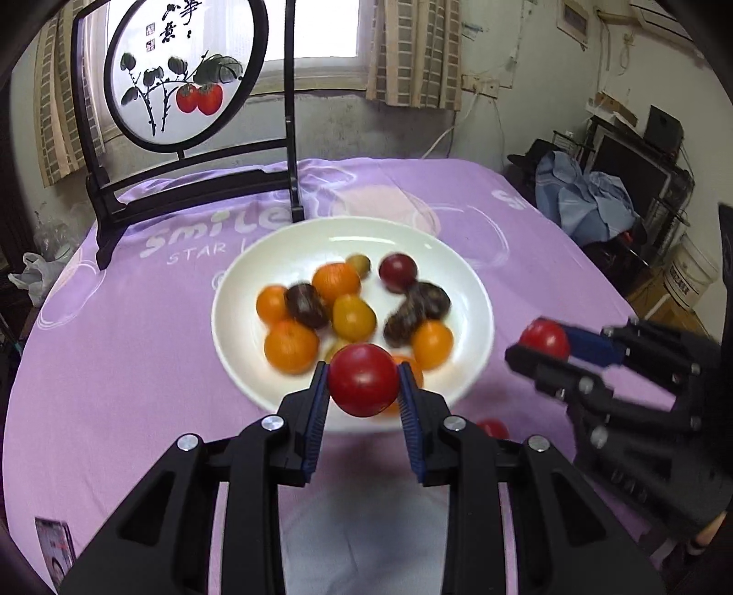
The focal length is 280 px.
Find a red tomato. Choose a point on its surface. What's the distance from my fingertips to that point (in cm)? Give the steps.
Where the fingertips would meet: at (362, 375), depth: about 13.1 cm
Red tomato: at (363, 379), depth: about 10.2 cm
Forward = object depth - fingertip depth = 10.2 - 13.1 = -2.9 cm
Right of the fingertips: about 0.1 cm
Down from the fingertips: about -0.6 cm
Distance = sqrt(forward^2 + right^2 + down^2) = sqrt((-2.9)^2 + 0.1^2 + (-0.6)^2) = 3.0 cm
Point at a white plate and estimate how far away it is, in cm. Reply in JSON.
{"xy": [275, 256], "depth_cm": 29.6}
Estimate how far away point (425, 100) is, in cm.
72.9
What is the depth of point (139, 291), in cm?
27.0
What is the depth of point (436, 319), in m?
0.246
